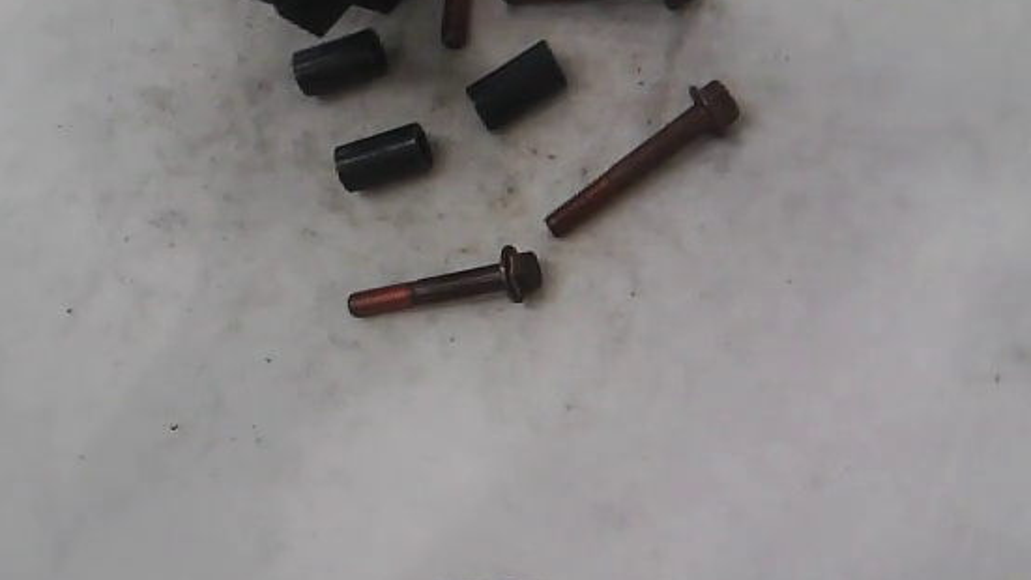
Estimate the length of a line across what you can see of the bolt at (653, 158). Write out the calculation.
Physical size ~ 6.7 cm
Edges: (577, 227), (728, 92)
Apparent size = sqrt((728 - 577)**2 + (227 - 92)**2) = 203 px
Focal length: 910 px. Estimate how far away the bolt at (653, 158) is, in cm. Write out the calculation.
Depth = focal length * physical size / apparent size = 910 * 6.7 / 203 = 30.0 cm
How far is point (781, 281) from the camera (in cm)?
30.4
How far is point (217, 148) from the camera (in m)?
0.387
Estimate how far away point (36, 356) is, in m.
0.393
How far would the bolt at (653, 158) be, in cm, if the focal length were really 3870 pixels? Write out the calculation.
Depth = focal length * physical size / apparent size = 3870 * 6.7 / 203 = 127.7 cm
